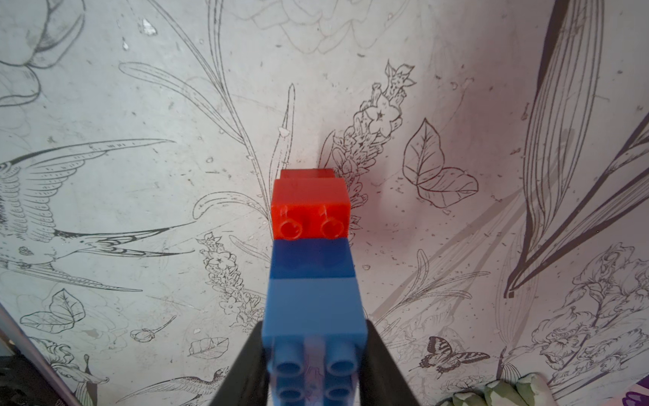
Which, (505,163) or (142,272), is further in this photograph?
(142,272)

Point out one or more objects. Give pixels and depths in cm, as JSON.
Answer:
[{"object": "top blue brick", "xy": [314, 305], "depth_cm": 8.7}, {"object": "red brick", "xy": [310, 211], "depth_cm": 10.3}]

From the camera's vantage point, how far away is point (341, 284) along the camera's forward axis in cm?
9.4

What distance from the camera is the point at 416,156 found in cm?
15.8

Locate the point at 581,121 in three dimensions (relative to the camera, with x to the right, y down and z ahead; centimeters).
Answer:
(15.1, -4.5, 15.5)

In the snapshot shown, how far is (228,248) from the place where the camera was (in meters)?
0.183

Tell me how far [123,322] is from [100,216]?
11.0cm

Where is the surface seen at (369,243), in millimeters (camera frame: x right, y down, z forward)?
(33, 27, 193)

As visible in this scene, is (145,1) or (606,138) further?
(606,138)

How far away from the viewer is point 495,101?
0.470 ft

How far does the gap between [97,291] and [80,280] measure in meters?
0.014

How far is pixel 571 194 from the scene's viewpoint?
0.185m

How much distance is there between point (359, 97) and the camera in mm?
135

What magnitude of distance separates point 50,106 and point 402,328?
29.9 cm

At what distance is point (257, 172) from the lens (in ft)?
0.500

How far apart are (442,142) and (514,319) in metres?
0.214

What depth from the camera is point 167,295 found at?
8.01 inches
